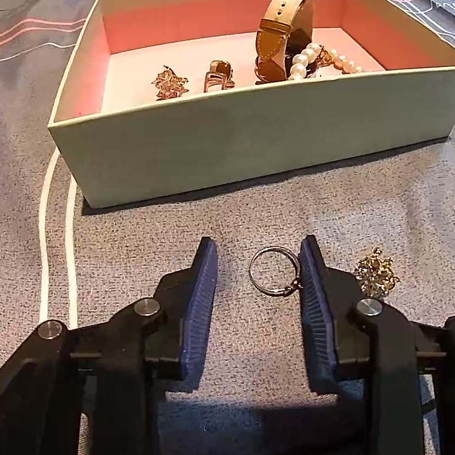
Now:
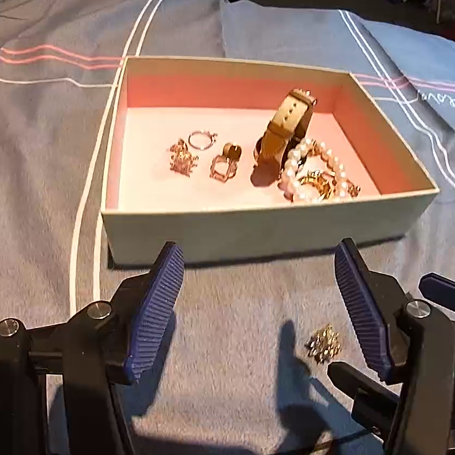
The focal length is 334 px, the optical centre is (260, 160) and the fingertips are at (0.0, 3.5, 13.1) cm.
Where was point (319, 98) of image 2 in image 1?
[319, 0]
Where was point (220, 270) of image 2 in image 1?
[221, 197]
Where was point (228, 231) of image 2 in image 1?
[215, 130]
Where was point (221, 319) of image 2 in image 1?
[227, 258]
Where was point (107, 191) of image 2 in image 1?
[61, 107]
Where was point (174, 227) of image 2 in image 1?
[143, 135]
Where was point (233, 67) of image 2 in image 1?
out of view
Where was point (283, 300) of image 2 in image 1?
[309, 225]
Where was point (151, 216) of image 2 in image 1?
[109, 119]
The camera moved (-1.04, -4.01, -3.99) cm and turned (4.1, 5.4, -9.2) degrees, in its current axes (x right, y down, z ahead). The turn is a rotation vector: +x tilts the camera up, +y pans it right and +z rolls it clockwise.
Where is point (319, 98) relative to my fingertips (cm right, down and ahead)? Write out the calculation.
In image 1: (319, 0)
Lens distortion: too large to triangulate
Depth ≈ 30.3 cm
Right of the camera ≈ 5.5 cm
Down from the camera ≈ -5.8 cm
Offset = (right, down, depth) - fingertips = (5.5, -5.8, 30.3) - (0.0, 3.5, 13.1) = (5.5, -9.3, 17.2) cm
Between the fingers? no
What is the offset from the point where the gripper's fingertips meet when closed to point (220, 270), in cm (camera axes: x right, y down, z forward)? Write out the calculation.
In image 1: (221, 197)
Lens distortion: too large to triangulate
Depth ≈ 17.8 cm
Right of the camera ≈ -2.3 cm
Down from the camera ≈ 6.1 cm
Offset = (right, down, depth) - fingertips = (-2.3, 6.1, 17.8) - (0.0, 3.5, 13.1) = (-2.3, 2.6, 4.7) cm
Between the fingers? no
